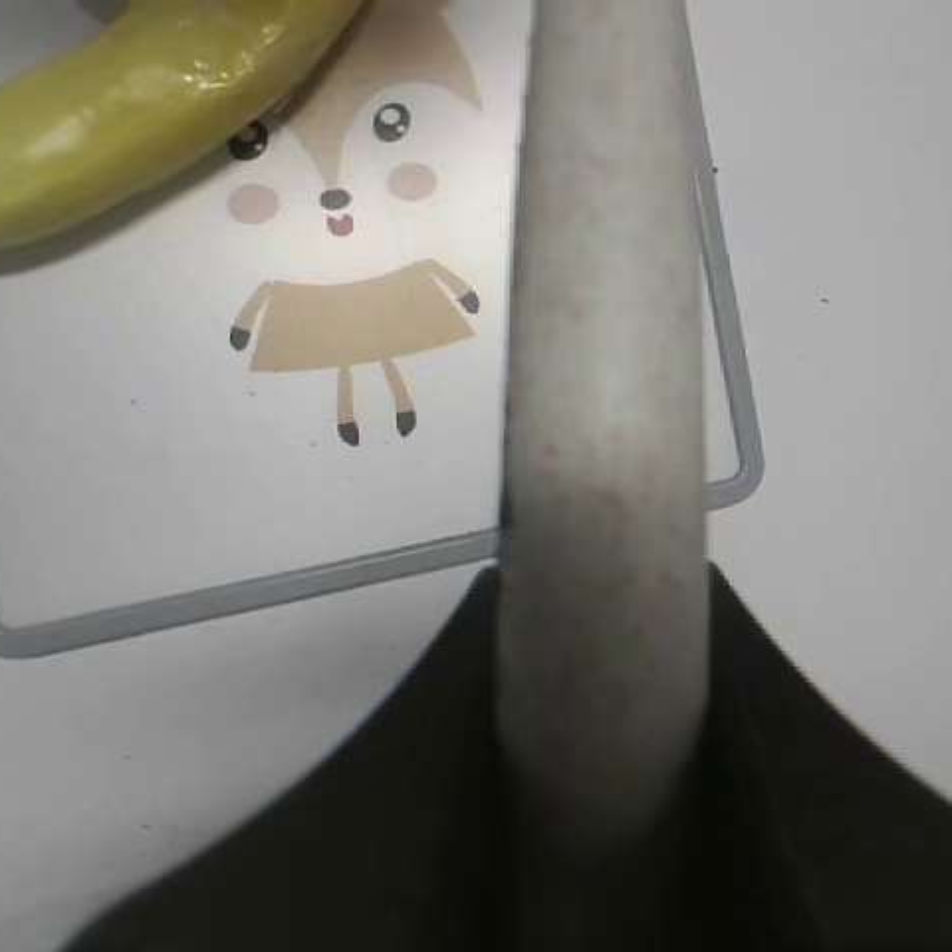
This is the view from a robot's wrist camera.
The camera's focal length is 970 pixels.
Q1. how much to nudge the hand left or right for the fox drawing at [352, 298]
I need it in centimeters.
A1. 6.6 cm left

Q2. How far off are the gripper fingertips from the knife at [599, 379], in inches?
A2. 1.9 in

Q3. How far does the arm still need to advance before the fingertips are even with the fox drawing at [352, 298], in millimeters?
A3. 165 mm

